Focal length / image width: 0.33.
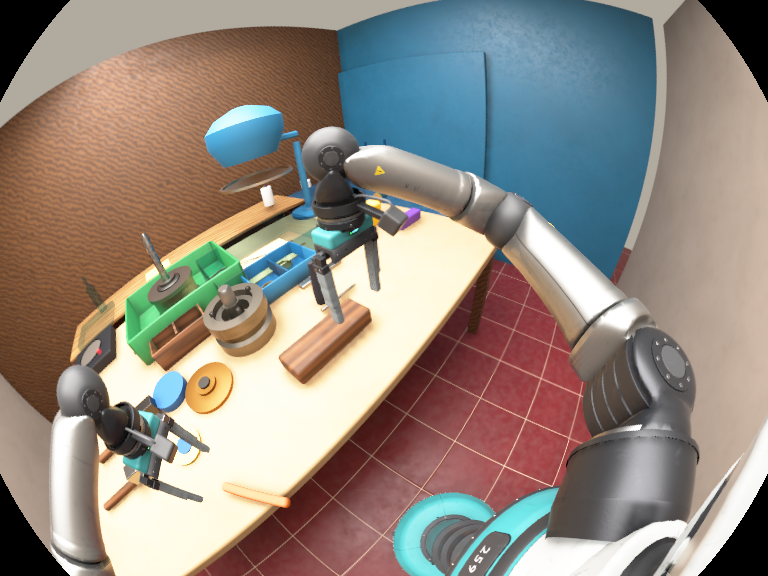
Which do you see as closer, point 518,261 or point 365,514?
point 518,261

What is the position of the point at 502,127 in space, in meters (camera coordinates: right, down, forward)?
(0.918, -1.244, 1.574)

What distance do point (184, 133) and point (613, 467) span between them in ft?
7.682

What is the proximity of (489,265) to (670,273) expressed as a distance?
3.551 feet

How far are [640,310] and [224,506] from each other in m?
0.810

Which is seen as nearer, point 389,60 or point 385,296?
point 385,296

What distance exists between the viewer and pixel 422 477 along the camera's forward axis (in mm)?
984

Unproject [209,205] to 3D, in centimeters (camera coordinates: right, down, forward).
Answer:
(-140.0, -66.2, 165.8)

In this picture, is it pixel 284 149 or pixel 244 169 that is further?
pixel 284 149

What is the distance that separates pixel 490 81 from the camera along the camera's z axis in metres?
1.388

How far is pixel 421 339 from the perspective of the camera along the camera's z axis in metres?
0.741

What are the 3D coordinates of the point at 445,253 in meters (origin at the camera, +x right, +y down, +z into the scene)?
(0.267, -0.150, 1.089)

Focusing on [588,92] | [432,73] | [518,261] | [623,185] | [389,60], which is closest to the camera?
[518,261]

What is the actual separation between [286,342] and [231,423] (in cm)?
31.4

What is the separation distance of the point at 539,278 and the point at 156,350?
3.801 feet

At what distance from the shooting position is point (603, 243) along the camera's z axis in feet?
4.955

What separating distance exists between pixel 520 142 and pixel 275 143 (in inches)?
67.35

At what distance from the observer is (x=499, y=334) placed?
1.619 meters

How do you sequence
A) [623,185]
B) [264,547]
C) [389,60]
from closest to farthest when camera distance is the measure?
[264,547]
[623,185]
[389,60]

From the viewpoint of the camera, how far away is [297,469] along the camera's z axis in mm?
461

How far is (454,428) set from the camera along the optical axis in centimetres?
116.9

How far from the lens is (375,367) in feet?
2.227

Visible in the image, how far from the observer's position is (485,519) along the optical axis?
53.7 centimetres
